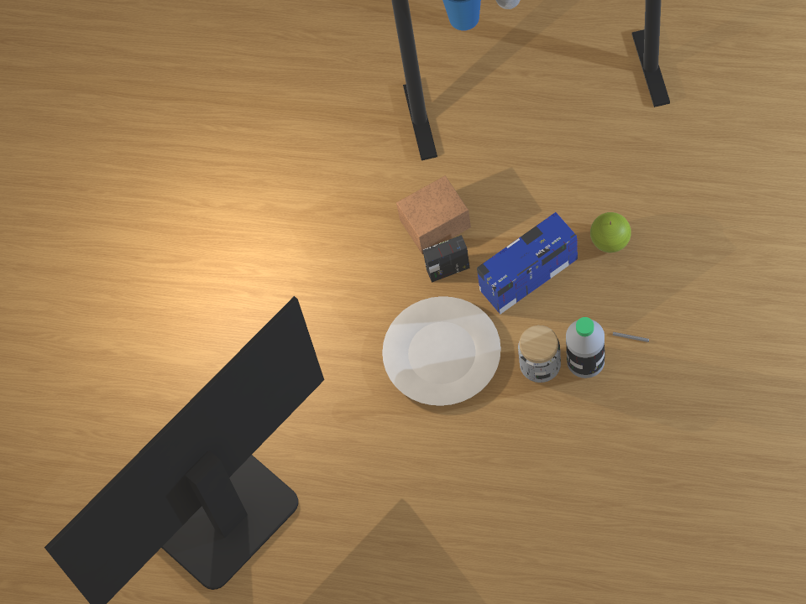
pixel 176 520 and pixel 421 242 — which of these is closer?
pixel 176 520

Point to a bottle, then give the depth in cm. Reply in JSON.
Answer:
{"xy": [585, 347], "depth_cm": 346.1}

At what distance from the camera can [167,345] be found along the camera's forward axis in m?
3.661

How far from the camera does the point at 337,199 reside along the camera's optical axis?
147.69 inches

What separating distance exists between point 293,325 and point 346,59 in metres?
0.817

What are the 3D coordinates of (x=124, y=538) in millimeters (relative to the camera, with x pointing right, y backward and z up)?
(-434, -3231, -369)

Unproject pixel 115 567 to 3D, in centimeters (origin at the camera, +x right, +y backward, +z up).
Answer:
(-45.5, -327.6, -42.0)

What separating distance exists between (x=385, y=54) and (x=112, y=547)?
114.4cm

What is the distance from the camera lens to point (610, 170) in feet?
12.223

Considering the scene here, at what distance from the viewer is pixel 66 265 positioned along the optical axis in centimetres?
374.5

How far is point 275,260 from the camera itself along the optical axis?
146.12 inches

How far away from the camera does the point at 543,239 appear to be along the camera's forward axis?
3.575 metres

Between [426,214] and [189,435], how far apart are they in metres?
0.695

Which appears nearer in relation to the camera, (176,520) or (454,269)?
(176,520)

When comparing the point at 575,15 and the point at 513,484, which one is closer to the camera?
the point at 513,484

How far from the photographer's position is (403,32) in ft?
11.462

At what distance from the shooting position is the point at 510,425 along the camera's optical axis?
3.541 m

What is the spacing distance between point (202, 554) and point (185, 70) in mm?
956
